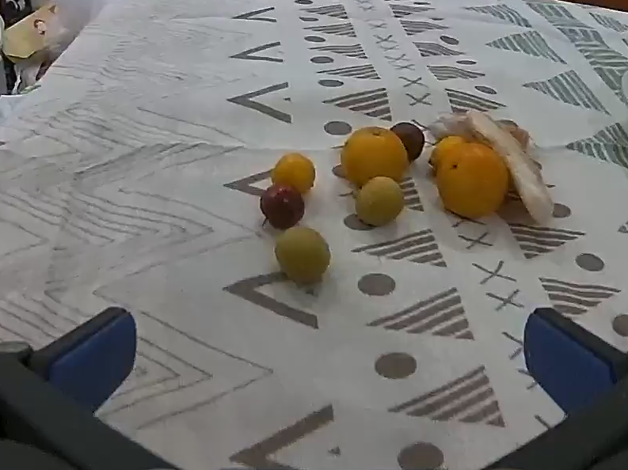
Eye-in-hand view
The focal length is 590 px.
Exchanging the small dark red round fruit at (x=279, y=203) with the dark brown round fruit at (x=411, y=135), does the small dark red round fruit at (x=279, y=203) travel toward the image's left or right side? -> right
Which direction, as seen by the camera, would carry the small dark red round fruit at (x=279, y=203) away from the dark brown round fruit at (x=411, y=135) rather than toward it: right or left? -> left
